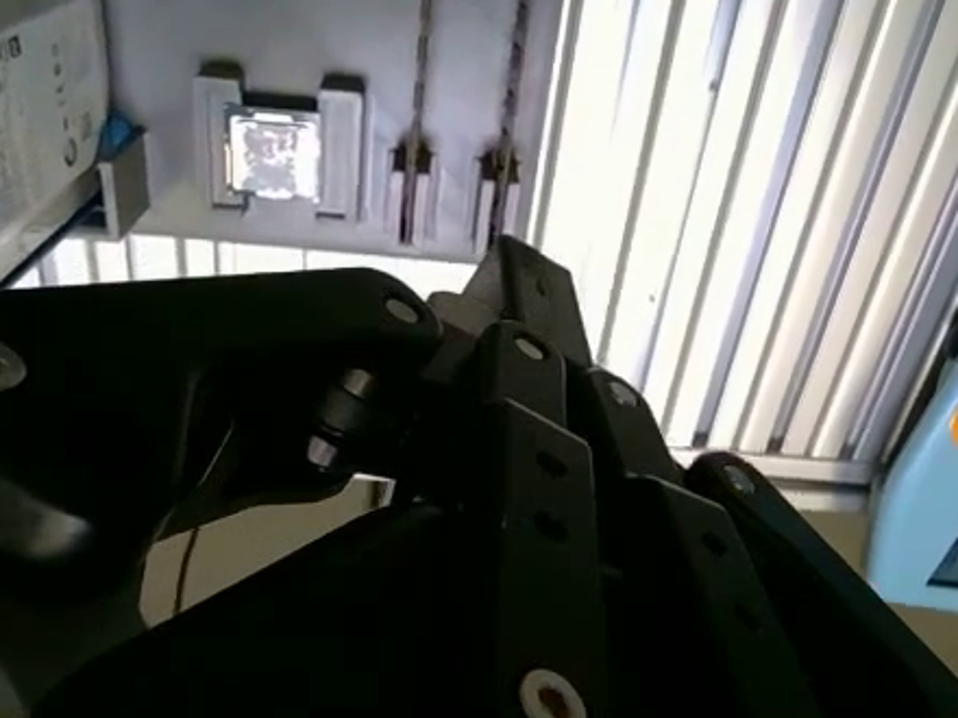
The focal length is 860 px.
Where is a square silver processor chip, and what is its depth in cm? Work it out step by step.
Pixel: (273, 144)
Endpoints: (228, 151), (321, 156)
Size in pixels = sqrt((321 - 228)**2 + (156 - 151)**2) = 93 px
True size ~ 3.7 cm
Depth = focal length * true size / size in pixels = 860 * 3.7 / 93 = 34.2 cm
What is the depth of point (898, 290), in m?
0.40
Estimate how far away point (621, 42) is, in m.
0.34
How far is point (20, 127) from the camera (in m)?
0.27
